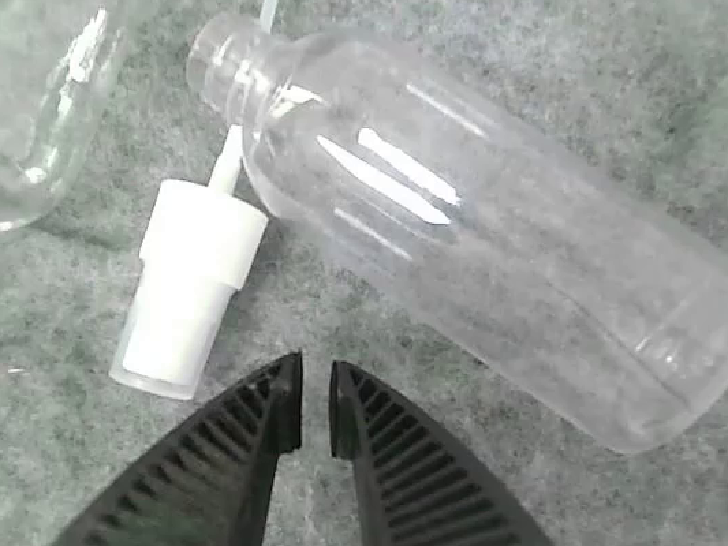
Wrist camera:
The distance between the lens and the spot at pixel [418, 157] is 0.144 meters.
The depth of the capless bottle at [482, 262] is 0.142 meters.
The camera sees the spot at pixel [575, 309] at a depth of 0.142 meters.
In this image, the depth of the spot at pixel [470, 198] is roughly 0.144 meters.
